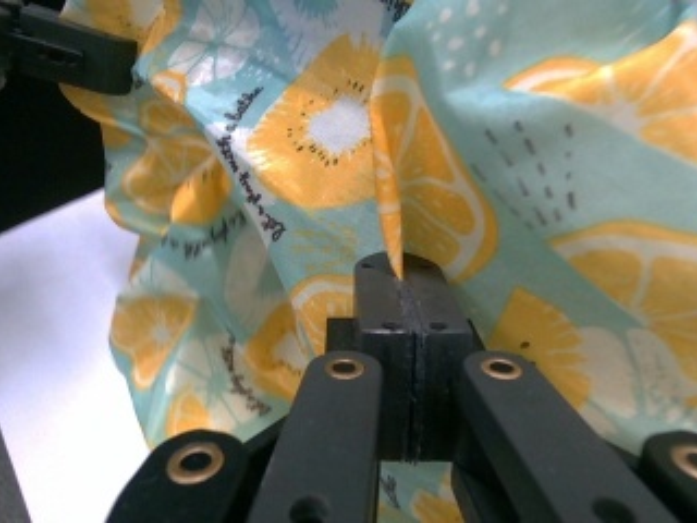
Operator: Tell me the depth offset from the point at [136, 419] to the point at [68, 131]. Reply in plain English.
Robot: That's about 36.0 inches.
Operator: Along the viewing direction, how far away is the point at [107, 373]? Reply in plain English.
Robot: Looks like 8.9 inches.
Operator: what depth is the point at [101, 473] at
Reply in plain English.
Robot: It's about 7.5 inches away.
